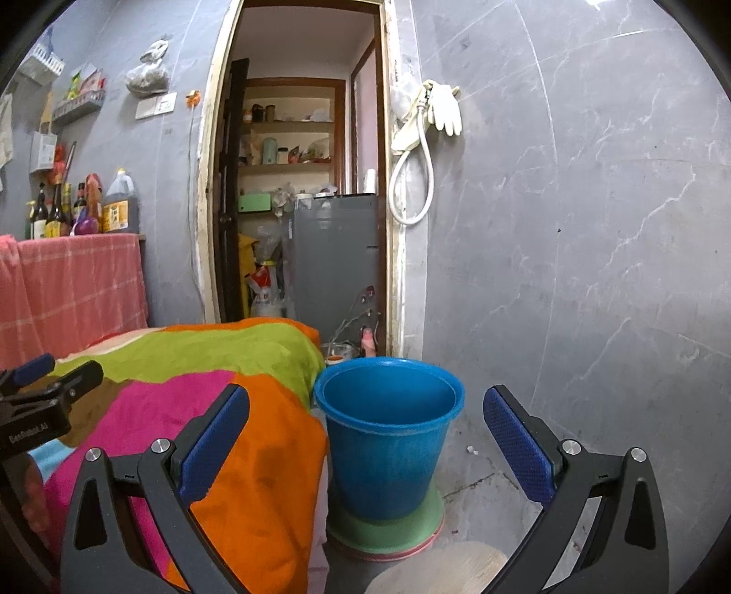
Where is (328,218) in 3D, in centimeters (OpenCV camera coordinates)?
(-16.7, -42.0, 131.8)

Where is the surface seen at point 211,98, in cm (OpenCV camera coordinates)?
(-55.3, -75.4, 70.5)

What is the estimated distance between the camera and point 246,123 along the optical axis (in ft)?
5.774

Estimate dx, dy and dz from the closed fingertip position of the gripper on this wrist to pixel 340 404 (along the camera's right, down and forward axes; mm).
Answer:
(-48, 170, 430)

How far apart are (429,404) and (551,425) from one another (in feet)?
1.096

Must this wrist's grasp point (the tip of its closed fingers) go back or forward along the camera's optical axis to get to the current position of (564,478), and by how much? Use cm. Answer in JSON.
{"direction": "back", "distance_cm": 7.9}

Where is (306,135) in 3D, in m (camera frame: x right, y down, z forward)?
(-0.472, -1.428, 2.034)

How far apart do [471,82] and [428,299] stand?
84.3 centimetres

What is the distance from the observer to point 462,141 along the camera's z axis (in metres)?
0.759

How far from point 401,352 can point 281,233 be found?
1.154 m

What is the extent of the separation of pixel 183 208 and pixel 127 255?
262 mm

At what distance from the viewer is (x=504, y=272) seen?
27.15 inches

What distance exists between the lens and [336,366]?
563mm

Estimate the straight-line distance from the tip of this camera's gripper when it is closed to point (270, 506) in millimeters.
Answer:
164

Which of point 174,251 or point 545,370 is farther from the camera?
point 174,251

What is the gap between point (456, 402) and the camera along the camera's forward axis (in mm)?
433

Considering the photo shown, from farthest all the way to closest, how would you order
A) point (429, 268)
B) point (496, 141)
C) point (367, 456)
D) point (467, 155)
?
point (429, 268) → point (467, 155) → point (496, 141) → point (367, 456)

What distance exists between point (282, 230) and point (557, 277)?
154.7cm

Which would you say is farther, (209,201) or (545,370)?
(209,201)

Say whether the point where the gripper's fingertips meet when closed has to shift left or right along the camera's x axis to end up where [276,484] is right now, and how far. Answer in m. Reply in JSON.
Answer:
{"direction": "left", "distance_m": 0.079}

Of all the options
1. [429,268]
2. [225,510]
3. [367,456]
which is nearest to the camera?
[225,510]

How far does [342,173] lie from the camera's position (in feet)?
6.771

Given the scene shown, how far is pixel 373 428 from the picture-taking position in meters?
0.360

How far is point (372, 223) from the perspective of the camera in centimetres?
139.7

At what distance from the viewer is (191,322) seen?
87.7 cm

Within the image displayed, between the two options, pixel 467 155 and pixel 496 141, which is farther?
pixel 467 155

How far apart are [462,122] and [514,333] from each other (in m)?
0.684
